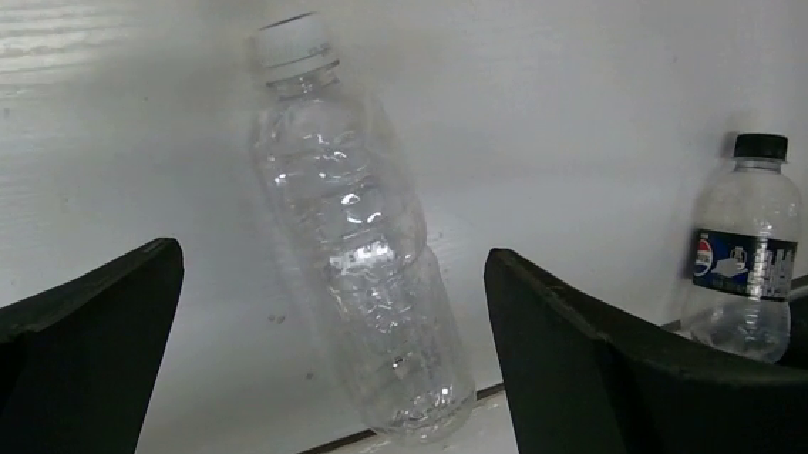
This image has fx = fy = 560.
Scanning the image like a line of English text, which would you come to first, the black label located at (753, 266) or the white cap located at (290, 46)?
The white cap.
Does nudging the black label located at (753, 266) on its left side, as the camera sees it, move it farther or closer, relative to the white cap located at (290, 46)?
Farther.
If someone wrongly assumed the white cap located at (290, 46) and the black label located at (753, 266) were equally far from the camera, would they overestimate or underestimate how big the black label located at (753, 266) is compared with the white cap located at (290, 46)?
Underestimate.
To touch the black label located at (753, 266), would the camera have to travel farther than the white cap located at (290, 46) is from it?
Yes.
